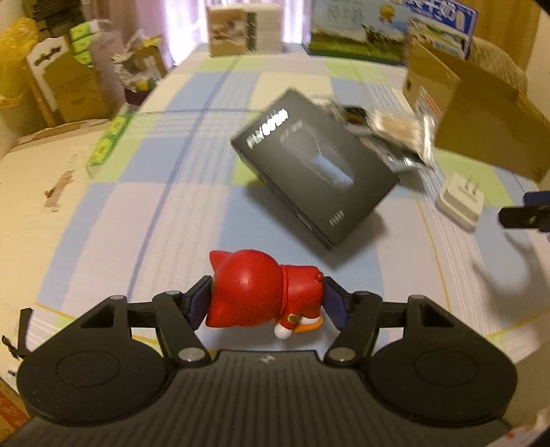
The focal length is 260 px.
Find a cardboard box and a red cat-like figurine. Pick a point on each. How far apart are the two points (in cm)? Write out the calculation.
Cardboard box: pixel (239, 28), depth ≈ 49.5 cm
Red cat-like figurine: pixel (254, 291), depth ≈ 12.5 cm
Offset across the image ≈ 50.3 cm
Depth offset = 49.5 − 12.5 = 37.0 cm
Distance = √(offset across the image² + depth offset²) = √(50.3² + 37.0²) = 62.4 cm
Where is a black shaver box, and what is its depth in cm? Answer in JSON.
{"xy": [318, 166], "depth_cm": 20.2}
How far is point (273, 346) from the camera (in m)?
0.18
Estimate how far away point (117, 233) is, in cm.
23.6
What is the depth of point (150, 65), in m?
0.89
